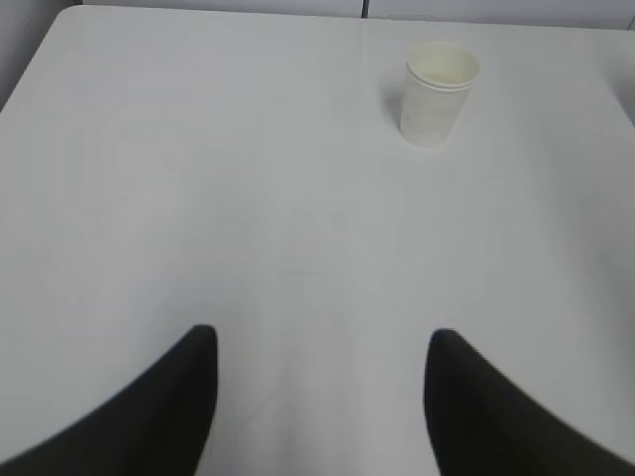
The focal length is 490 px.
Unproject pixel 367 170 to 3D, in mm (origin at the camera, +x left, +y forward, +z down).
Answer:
(-52, 501, -53)

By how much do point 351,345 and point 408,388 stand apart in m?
0.051

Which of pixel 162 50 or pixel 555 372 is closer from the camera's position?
pixel 555 372

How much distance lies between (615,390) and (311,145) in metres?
0.344

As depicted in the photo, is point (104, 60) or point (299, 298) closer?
point (299, 298)

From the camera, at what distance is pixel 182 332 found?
378 mm

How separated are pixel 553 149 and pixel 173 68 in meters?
0.445

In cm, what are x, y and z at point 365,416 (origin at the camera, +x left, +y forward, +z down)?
(-3.4, 34.4, 13.6)

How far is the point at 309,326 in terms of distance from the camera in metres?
0.386

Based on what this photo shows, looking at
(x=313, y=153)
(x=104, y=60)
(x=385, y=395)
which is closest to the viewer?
(x=385, y=395)

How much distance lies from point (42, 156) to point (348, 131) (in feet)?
1.026

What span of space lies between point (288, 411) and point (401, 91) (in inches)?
15.66

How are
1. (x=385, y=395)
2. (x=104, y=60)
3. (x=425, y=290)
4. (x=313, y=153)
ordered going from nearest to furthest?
(x=385, y=395), (x=425, y=290), (x=313, y=153), (x=104, y=60)

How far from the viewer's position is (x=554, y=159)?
20.60 inches

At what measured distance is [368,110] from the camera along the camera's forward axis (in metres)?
0.563

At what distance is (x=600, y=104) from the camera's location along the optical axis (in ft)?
1.923

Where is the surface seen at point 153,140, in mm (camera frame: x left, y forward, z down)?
(171, 511, -85)

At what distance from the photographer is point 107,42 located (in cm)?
61.5

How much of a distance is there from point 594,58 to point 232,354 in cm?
59.7

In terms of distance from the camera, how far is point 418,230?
453 millimetres

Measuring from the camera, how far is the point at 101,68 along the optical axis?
58.1 centimetres

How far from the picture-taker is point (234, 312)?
0.390 m

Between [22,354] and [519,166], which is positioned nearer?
[22,354]
